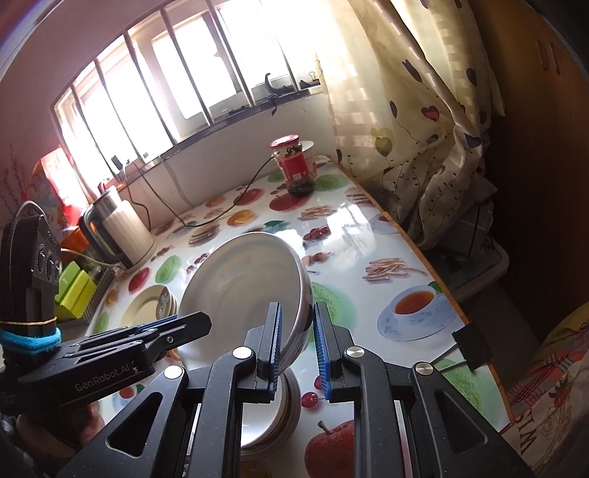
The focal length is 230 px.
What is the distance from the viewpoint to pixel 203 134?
1.950 ft

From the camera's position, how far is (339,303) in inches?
10.71

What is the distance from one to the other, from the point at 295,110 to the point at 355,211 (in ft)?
1.36

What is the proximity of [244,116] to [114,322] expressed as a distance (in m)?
0.67

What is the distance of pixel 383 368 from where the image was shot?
2.66 inches

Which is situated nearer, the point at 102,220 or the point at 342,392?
the point at 342,392

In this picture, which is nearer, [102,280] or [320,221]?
[320,221]

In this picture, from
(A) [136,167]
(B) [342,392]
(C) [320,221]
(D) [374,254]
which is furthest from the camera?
(A) [136,167]

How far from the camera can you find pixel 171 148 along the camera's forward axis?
1.966ft

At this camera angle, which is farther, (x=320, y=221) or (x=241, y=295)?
(x=320, y=221)

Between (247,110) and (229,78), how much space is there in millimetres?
171

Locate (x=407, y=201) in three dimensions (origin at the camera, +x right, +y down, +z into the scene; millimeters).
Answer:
(281, -120, 503)

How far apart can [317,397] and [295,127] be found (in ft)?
2.21

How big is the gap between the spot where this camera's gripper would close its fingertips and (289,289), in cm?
1.7

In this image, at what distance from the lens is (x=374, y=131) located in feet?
1.51

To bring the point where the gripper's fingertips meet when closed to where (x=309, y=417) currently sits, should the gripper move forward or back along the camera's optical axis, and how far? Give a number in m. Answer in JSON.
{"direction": "forward", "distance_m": 0.050}

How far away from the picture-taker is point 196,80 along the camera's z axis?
0.50 m

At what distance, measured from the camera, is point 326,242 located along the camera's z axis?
0.36 metres

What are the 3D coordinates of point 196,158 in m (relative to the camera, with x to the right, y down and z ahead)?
(-0.311, -0.292, 0.634)

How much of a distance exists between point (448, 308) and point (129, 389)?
1.598 feet

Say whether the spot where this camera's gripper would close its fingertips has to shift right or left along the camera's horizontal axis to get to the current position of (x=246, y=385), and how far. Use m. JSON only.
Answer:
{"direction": "left", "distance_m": 0.017}

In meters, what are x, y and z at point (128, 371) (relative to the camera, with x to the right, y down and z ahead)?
(-0.075, 0.055, 0.071)

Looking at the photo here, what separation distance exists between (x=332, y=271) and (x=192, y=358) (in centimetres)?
22.5

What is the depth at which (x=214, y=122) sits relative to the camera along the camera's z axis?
58.9 cm

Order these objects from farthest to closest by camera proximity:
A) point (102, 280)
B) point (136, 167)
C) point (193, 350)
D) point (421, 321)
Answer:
point (136, 167)
point (102, 280)
point (421, 321)
point (193, 350)

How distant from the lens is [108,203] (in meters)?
0.45

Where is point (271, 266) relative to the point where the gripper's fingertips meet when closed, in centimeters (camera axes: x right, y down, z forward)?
(-1.7, -2.5, 2.7)
